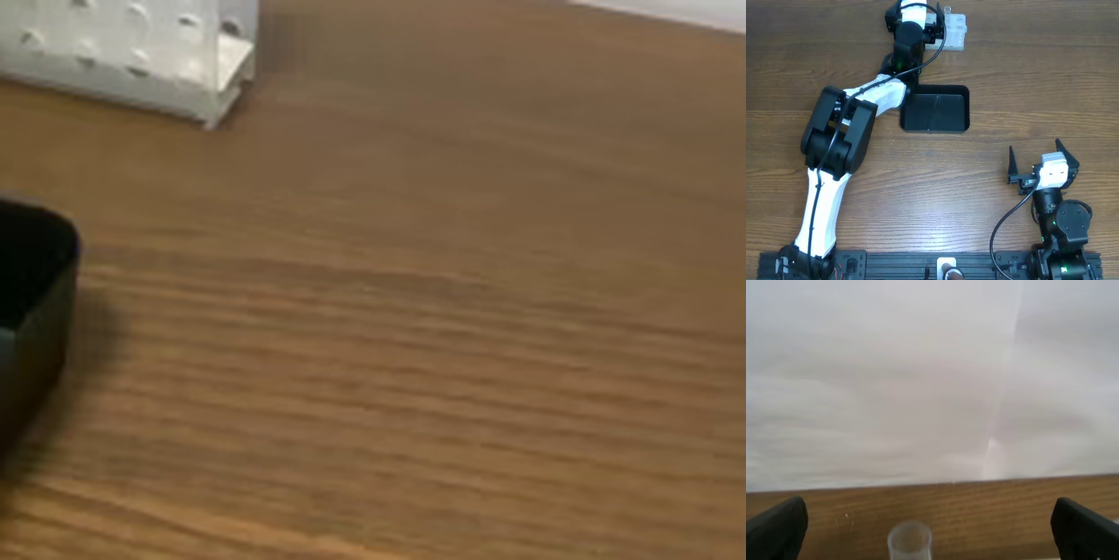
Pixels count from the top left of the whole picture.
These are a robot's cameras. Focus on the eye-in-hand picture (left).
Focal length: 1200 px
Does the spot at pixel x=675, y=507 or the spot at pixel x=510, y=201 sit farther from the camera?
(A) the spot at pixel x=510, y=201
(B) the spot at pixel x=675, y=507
A
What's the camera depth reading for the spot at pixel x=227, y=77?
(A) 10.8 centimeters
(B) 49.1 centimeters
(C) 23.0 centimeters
B
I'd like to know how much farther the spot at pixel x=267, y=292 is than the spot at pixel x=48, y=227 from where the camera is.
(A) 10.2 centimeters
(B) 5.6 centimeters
B
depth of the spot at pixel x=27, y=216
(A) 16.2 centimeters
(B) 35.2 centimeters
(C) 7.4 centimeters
B
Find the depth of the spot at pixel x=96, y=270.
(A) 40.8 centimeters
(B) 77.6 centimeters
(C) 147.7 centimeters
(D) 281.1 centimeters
A
